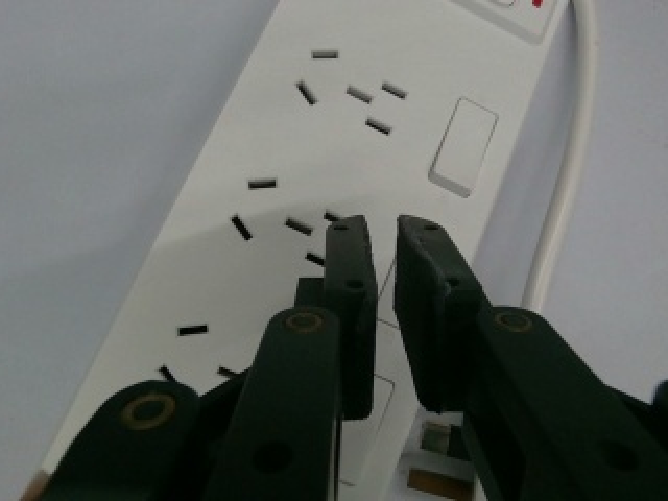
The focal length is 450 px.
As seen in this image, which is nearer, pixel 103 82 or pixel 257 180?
pixel 257 180

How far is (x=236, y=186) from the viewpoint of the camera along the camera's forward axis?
0.415ft

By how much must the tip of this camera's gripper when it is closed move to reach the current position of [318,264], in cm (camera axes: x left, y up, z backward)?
(1.9, 0.3, -1.5)

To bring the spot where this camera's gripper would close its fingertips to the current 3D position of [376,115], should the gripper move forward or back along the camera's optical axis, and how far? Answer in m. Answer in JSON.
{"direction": "forward", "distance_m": 0.022}

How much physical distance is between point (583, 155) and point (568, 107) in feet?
0.109

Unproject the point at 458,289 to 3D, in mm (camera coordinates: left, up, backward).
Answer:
(-20, -6, -73)

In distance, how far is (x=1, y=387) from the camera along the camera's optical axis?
135 mm

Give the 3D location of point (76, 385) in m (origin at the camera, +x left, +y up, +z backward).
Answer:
(0.078, -0.041, -0.138)

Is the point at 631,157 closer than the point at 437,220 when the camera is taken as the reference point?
No

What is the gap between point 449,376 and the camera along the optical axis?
0.077 metres

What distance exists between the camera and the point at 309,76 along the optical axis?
13.3cm

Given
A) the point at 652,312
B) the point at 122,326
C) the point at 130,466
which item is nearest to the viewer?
the point at 130,466

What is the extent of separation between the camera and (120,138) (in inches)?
5.83

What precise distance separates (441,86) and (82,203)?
0.118m

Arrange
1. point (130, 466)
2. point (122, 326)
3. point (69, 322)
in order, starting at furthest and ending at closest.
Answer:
point (69, 322) > point (122, 326) > point (130, 466)

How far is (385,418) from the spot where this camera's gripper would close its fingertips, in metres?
0.042

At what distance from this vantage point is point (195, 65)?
0.154 metres

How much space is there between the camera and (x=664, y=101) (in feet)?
0.581

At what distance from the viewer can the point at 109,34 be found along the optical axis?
0.151 m

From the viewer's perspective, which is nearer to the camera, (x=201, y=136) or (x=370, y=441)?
(x=370, y=441)

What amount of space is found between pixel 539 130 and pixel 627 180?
4.1 centimetres

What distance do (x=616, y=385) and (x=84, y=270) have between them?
0.187m

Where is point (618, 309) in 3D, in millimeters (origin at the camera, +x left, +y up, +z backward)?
(-106, -22, -164)

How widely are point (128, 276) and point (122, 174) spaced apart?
0.033m

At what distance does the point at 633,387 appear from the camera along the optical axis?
0.530 ft

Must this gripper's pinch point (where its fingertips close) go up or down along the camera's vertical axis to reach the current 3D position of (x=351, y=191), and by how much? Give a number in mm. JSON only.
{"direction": "up", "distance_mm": 24}

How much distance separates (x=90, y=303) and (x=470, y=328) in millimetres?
118
